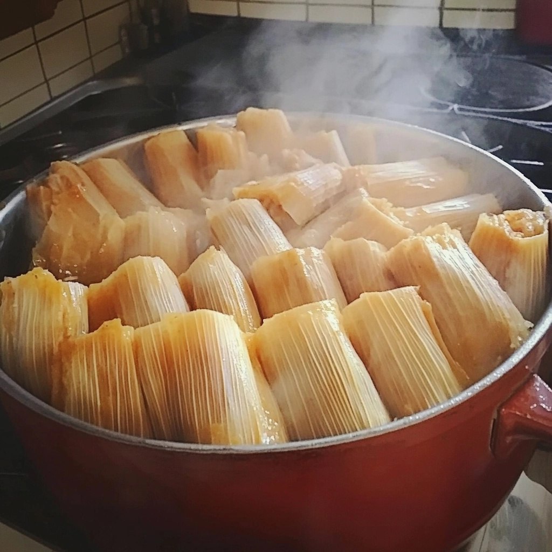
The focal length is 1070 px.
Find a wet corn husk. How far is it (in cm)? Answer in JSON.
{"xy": [460, 298], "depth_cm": 66.7}
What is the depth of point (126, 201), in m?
0.78
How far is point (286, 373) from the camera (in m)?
0.65
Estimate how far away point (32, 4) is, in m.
0.93
